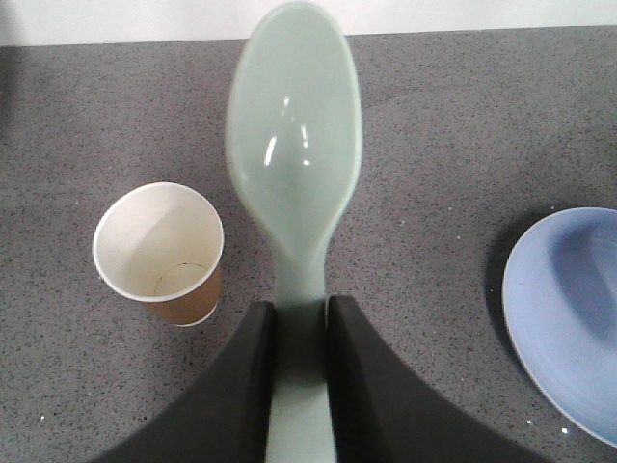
Q: In the actual world, point (603, 60) is how far from point (506, 431) in centimeters?
A: 49.0 centimetres.
Q: distance from point (146, 190) to point (362, 415) in centimeters?
A: 30.6 centimetres.
Q: the depth at point (146, 190) in centimeters?
A: 34.9 centimetres.
Q: What's the range from the camera to point (491, 155) in centimeters?
A: 54.0 centimetres.
Q: how much further is point (603, 60) than point (506, 431) from the cam
(Unit: centimeters)
A: 21.8 centimetres.
